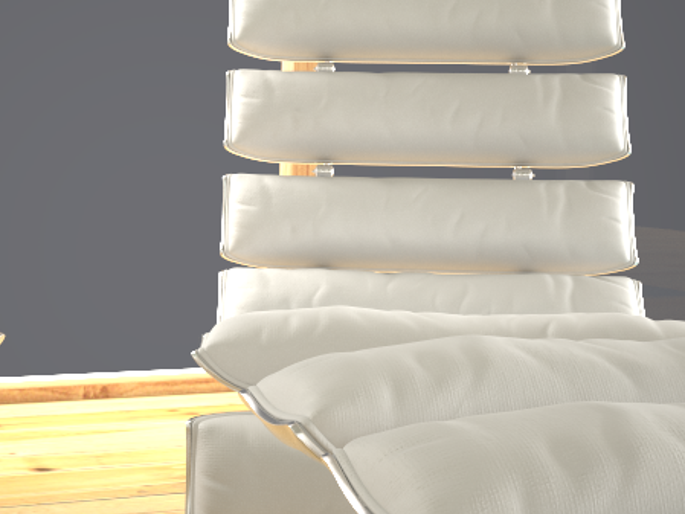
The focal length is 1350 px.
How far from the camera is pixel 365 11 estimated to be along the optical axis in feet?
6.37

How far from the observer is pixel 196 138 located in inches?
118

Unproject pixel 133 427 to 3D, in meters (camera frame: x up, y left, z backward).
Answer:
(-0.33, 0.41, -2.63)

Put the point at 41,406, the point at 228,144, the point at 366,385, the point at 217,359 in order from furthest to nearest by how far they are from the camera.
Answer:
1. the point at 41,406
2. the point at 228,144
3. the point at 217,359
4. the point at 366,385

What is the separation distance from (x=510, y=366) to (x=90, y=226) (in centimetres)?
211

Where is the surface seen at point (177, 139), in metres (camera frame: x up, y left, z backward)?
(0.26, 0.36, -2.97)

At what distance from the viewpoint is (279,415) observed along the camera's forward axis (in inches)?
33.9

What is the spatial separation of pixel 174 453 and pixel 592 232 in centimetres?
93

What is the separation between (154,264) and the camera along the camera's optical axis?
2967 mm

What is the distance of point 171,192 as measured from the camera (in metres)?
2.97

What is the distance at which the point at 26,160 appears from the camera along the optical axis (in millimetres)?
2812

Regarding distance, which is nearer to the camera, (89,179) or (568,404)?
(568,404)

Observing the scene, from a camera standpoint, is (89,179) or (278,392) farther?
(89,179)

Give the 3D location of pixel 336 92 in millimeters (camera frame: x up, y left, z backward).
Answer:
(231, 9, -1901)

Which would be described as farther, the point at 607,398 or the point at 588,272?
the point at 588,272

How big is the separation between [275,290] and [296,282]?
0.10 ft

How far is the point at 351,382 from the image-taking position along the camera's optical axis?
0.85m

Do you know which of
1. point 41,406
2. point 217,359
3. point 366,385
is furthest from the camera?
point 41,406

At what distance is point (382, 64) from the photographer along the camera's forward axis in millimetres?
3182

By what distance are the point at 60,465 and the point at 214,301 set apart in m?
0.80

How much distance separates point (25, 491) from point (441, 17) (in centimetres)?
98

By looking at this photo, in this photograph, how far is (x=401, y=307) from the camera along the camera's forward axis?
180 cm

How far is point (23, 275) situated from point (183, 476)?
0.77 meters
